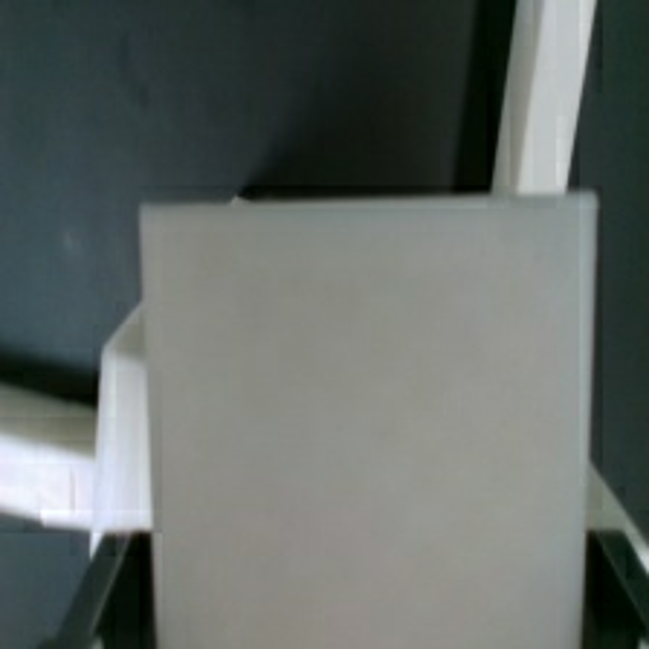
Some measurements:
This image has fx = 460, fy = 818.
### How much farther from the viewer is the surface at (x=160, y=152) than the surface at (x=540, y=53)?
Close to 34 millimeters.

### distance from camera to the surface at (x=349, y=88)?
About 215 millimeters from the camera.

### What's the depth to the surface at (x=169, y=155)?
Depth: 220 millimeters.

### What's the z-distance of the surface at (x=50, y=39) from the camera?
I'd say 212 millimeters.

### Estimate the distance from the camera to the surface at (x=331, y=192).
Roughly 223 millimeters from the viewpoint.

